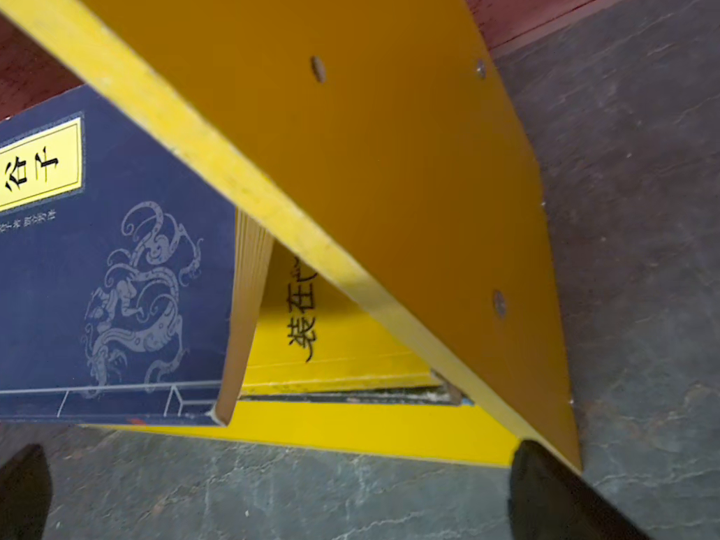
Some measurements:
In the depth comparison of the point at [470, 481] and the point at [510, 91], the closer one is the point at [470, 481].
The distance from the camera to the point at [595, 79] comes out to 39.2 cm.
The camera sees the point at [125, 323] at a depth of 15.8 cm.
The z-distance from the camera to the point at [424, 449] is 33.0 cm.
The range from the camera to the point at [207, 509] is 40.4 cm.
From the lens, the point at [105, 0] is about 5.7 cm away.
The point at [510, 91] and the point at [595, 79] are 6.3 cm apart.
